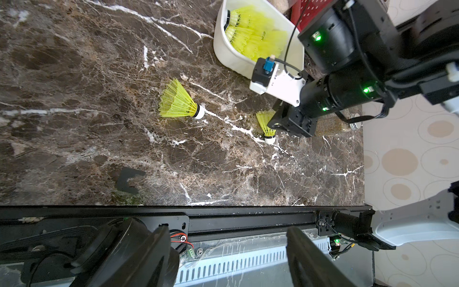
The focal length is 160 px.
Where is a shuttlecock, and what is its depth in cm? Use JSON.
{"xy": [177, 105], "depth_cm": 26.1}
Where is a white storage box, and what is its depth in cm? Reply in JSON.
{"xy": [230, 57], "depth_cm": 33.1}
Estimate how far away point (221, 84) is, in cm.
36.6
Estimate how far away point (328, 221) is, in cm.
50.4
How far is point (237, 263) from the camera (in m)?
0.344
